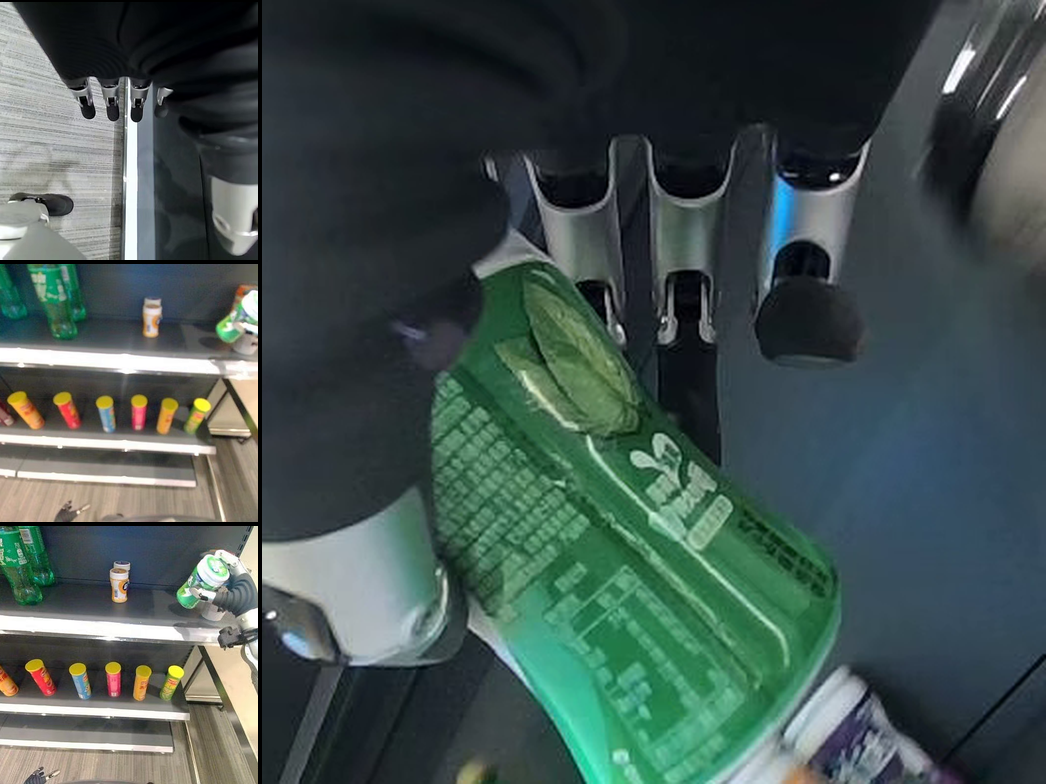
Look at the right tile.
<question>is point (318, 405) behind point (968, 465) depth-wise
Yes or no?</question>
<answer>no</answer>
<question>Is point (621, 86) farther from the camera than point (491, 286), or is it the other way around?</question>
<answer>Point (491, 286), by depth.</answer>
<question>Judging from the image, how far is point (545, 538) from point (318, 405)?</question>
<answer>About 0.054 m, straight-line.</answer>
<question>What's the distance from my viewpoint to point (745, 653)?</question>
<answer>Estimated at 0.108 m.</answer>
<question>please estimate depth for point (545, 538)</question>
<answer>It's roughly 0.108 m from the lens.</answer>
